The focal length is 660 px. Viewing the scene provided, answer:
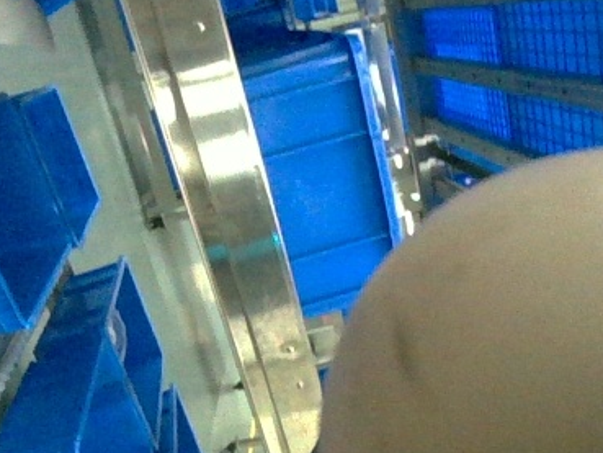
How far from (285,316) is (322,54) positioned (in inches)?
12.97

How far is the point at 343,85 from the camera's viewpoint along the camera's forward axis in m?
0.817

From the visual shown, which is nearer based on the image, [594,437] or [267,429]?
[594,437]

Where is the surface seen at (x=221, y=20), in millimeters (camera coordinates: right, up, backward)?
(-80, 207, -696)

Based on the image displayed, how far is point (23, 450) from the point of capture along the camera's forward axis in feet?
3.565

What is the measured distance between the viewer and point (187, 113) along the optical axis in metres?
0.787

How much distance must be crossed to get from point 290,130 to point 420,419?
777 millimetres

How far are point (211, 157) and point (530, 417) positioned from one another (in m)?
0.760

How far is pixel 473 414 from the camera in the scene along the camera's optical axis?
0.062 m

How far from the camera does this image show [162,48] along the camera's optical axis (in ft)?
2.516

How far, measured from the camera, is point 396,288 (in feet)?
0.243

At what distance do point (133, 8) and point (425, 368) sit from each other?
737mm

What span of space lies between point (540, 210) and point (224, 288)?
782 millimetres

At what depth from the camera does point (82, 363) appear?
52.62 inches

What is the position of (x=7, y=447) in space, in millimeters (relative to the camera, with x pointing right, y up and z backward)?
(-497, -374, -1105)

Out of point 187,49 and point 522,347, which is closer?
point 522,347

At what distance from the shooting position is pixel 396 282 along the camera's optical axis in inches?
2.94

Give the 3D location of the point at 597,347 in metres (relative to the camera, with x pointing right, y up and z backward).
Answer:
(0.028, -0.011, -0.059)

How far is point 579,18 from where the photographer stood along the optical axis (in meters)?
1.068

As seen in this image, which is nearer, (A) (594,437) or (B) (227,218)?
(A) (594,437)

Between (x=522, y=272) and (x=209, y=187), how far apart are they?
2.492ft
